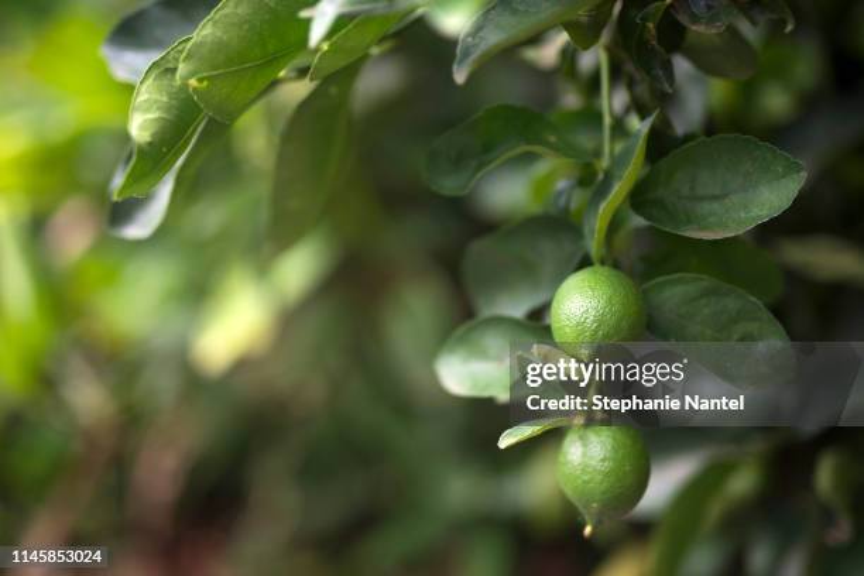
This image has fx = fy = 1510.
Depth comparison of the glossy green leaf seen at column 312, row 157 and the green lime seen at column 603, row 470: the farther is the glossy green leaf.
Point column 792, row 449 lies at roughly 89cm from the camera.
From the glossy green leaf seen at column 312, row 157 to the green lime seen at column 603, row 470 it is 22cm.
